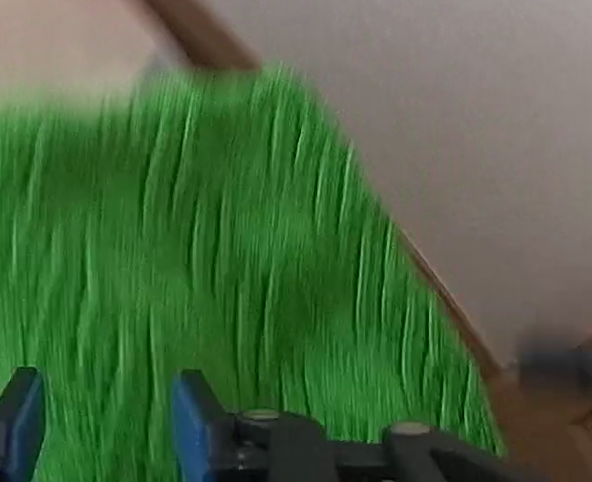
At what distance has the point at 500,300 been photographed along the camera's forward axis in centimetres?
124.8

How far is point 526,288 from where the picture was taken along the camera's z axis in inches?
47.54

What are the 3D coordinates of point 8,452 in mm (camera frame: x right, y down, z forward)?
(-42, 32, 92)

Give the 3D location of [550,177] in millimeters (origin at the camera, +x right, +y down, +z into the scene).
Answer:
(442, -102, 1104)

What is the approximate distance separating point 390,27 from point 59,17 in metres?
0.875

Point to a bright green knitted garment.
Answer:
(175, 257)

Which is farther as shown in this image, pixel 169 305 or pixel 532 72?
pixel 532 72

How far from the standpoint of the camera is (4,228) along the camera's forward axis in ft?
0.681

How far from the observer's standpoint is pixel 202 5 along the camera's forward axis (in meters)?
1.328

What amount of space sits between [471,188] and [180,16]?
0.690 meters

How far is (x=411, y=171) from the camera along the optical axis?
4.087 ft

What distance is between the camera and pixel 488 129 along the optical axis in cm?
113.2

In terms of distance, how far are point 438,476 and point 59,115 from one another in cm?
19.8

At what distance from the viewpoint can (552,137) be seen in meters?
1.074

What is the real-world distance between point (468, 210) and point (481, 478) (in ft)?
3.811

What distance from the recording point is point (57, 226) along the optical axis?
21.9 cm
